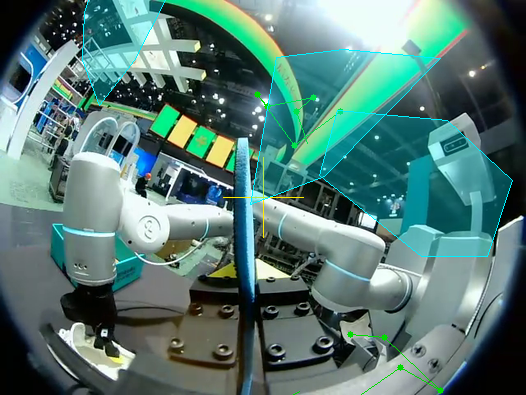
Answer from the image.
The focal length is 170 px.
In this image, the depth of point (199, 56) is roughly 14.2 ft.
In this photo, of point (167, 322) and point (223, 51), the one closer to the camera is point (167, 322).
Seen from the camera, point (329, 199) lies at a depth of 8.0 ft.
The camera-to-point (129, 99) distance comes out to 20.3 ft.
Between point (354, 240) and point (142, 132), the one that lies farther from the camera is point (142, 132).
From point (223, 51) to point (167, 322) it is 20.1 ft.
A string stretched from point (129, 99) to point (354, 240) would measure 34.1 ft.
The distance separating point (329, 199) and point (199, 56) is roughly 19.8 ft.
